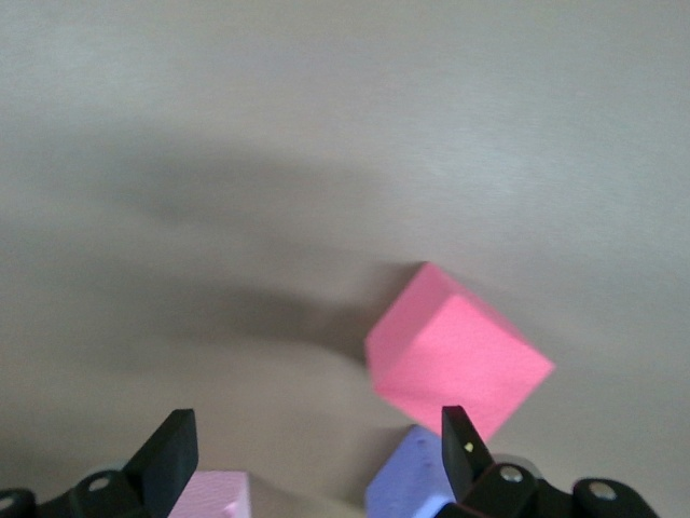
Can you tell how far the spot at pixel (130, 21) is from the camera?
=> The spot at pixel (130, 21) sits about 8.2 inches away.
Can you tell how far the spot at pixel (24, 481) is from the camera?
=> The spot at pixel (24, 481) sits about 10.6 inches away.
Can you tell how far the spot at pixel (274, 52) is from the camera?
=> The spot at pixel (274, 52) sits about 8.4 inches away.
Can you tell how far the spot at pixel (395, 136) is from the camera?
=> The spot at pixel (395, 136) sits about 8.7 inches away.
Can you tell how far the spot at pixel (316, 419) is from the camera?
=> The spot at pixel (316, 419) sits about 10.1 inches away.
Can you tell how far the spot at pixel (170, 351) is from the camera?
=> The spot at pixel (170, 351) sits about 9.8 inches away.
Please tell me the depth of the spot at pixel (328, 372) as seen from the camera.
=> 9.9 inches from the camera.
